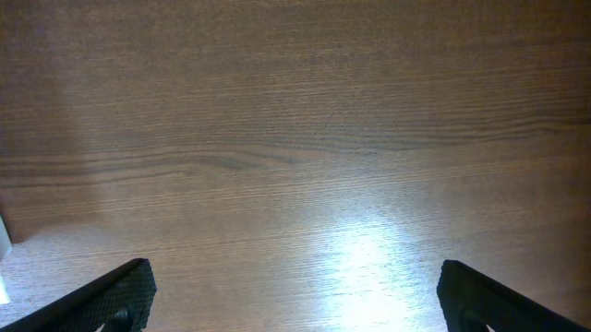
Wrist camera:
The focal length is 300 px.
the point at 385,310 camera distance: 339 millimeters
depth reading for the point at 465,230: 323 millimeters
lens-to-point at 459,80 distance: 280 millimeters
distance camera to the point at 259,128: 271 millimeters
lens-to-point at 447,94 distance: 282 millimeters
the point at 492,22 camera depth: 269 millimeters
